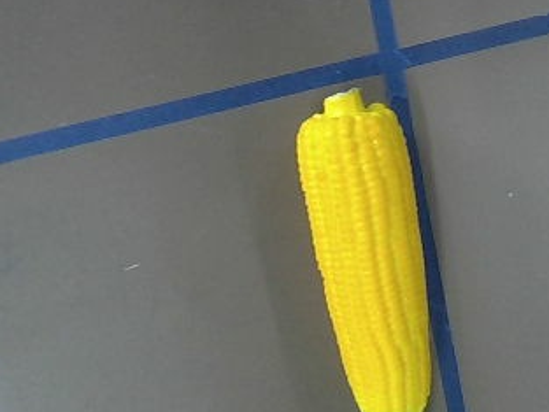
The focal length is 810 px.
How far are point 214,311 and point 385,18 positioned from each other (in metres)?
0.166

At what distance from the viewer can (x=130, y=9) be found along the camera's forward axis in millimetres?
385

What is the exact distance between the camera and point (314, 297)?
1.354ft

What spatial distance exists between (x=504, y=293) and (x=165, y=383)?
0.597 ft

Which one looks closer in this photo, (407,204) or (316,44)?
(407,204)

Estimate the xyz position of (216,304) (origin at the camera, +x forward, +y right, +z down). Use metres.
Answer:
(0.408, -0.029, 0.049)

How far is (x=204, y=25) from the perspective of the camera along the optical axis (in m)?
0.390

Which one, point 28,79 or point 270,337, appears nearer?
point 28,79

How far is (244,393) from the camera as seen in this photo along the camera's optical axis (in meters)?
0.415

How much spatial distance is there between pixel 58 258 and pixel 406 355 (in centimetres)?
17.3

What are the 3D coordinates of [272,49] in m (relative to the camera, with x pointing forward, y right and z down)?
(0.395, -0.001, -0.074)

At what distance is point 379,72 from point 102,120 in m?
0.135

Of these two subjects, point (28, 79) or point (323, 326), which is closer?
point (28, 79)

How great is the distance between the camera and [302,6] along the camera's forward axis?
393 millimetres

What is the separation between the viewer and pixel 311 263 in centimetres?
41.0

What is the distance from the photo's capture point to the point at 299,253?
40.9 centimetres

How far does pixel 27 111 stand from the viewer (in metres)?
0.386

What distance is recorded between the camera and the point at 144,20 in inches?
15.22

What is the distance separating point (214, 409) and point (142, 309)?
64 mm

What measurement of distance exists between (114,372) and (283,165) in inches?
5.26

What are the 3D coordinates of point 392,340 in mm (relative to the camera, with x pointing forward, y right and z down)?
(376, 55, 63)
